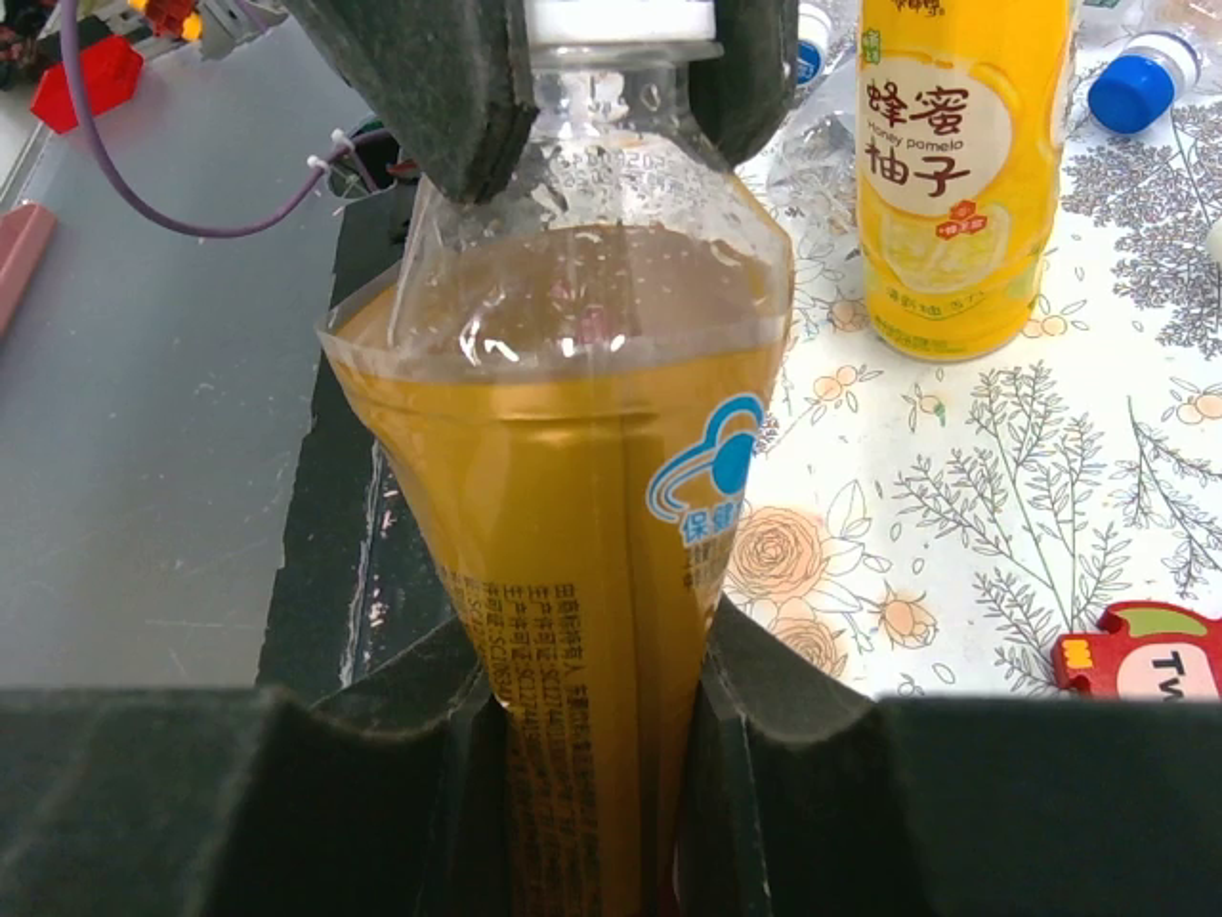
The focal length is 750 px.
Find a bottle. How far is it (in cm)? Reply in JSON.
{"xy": [961, 100], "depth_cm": 20.7}
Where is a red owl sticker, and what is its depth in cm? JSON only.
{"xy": [1156, 650], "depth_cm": 22.3}
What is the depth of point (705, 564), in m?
0.082
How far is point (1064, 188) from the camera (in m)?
0.328
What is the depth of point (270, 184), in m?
0.566
